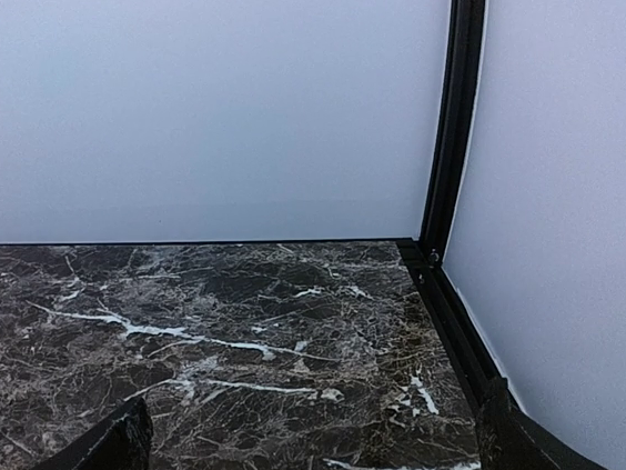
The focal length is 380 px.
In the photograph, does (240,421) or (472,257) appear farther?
(472,257)

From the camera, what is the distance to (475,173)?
16.04 inches

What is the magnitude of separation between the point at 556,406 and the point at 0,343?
507 millimetres

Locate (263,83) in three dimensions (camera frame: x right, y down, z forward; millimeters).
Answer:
(-54, -166, 394)

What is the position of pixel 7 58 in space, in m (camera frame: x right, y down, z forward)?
(-0.381, -0.218, 0.330)

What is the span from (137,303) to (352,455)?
24.7 cm

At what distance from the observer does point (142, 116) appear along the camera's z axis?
39.5 centimetres

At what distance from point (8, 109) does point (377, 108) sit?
0.472 m

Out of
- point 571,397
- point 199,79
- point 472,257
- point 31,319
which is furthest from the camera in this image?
point 472,257

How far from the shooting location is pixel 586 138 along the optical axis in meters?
0.224

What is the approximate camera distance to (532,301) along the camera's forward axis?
30.1 cm

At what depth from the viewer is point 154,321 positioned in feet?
1.071

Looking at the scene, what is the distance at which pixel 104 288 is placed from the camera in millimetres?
361

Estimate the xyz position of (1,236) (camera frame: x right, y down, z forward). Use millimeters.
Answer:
(-471, 4, 442)

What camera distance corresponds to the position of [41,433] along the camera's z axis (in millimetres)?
207

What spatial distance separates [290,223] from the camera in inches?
18.96

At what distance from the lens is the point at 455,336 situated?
0.337m

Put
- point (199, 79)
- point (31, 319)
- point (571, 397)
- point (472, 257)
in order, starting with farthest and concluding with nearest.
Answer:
point (472, 257) > point (199, 79) > point (31, 319) > point (571, 397)

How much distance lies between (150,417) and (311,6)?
41.1cm

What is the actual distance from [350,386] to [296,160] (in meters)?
0.266

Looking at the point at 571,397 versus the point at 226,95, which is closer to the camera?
the point at 571,397

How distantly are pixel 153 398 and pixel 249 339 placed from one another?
0.097 metres
